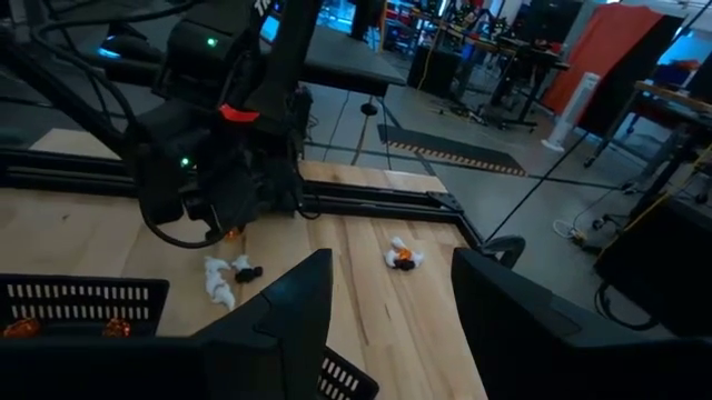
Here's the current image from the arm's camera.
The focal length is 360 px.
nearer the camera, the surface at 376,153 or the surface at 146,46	surface at 146,46
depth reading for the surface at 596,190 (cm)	341
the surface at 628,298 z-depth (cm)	198
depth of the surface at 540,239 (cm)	237
